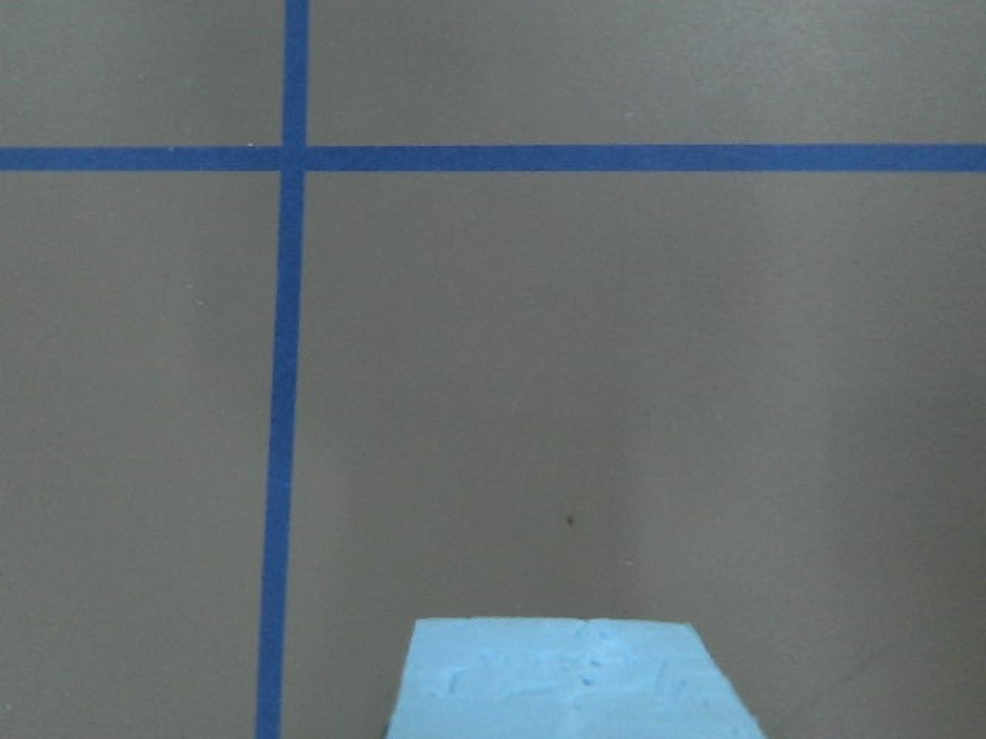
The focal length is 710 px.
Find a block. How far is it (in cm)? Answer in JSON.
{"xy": [563, 692], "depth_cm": 13.4}
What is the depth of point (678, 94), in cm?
26.4
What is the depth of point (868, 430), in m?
0.253
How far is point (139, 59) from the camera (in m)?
0.290
